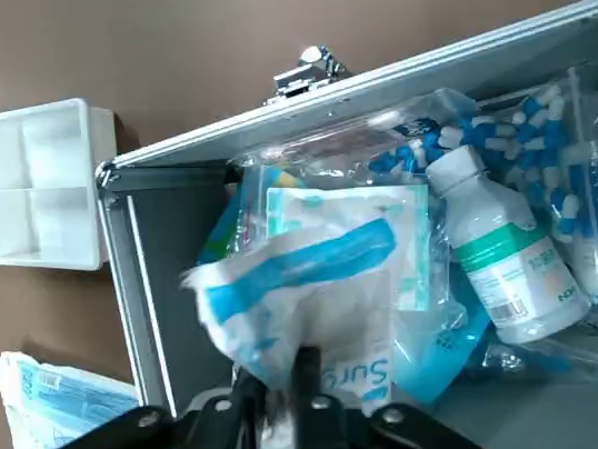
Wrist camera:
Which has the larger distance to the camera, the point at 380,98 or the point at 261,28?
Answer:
Looks like the point at 261,28.
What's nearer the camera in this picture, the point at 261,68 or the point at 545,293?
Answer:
It looks like the point at 545,293 is nearer.
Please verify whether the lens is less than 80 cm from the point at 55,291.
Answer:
yes
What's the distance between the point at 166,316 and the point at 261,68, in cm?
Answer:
About 18.6 cm, straight-line.
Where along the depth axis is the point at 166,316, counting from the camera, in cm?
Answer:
24.5 cm from the camera.
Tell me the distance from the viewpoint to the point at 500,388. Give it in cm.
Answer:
Somewhere near 22.0 cm.
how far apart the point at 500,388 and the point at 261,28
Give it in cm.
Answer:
About 27.8 cm.
